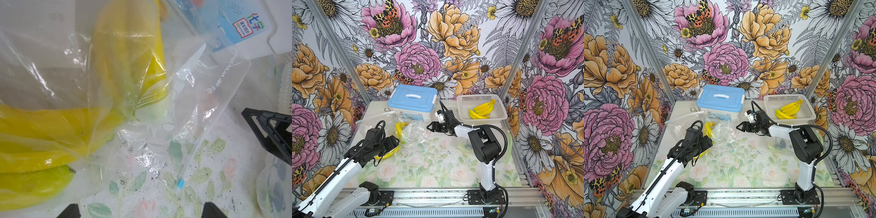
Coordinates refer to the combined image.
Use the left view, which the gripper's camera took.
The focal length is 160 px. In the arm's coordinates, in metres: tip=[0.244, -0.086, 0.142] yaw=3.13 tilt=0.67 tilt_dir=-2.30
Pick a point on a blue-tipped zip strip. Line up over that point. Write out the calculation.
Blue-tipped zip strip: at (217, 115)
Where the gripper would land: (96, 165)
Error right in the picture ≈ 0.251 m
Error up in the picture ≈ 0.070 m
Picture right, in the arm's axes = (cos(yaw), sin(yaw)) = (cos(3.13), sin(3.13)) = (-1.000, 0.012)
Picture up, in the arm's axes = (-sin(yaw), cos(yaw)) = (-0.012, -1.000)
Move = error right × picture right + error up × picture up = 0.251 × (-1.000, 0.012) + 0.070 × (-0.012, -1.000) = (-0.252, -0.067) m
New position = tip + move = (0.244, -0.086) + (-0.252, -0.067) = (-0.008, -0.153) m
Length of the move = √((-0.252)² + (-0.067)²) = 0.261 m
Lined up to begin with (within 0.02 m)? 0.261 ≥ 0.02, so no
